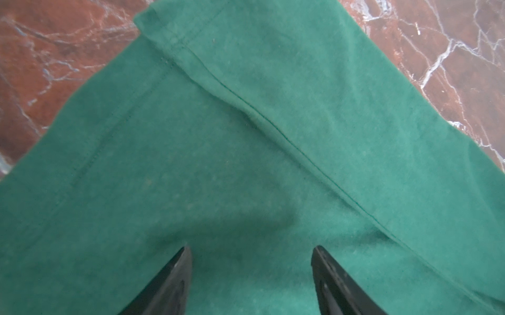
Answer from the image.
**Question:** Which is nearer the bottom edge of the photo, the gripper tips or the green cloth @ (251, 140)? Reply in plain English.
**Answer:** The gripper tips are nearer the bottom of the photo than the green cloth @ (251, 140).

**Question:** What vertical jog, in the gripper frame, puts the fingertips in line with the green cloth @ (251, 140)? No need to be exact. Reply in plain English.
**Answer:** In gripper coordinates, the vertical correction needed to align with the green cloth @ (251, 140) is 0.05 m up.

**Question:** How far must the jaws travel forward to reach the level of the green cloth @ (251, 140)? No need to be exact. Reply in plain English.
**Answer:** The along-axis distance from the fingertips to the green cloth @ (251, 140) works out to 0.04 m.

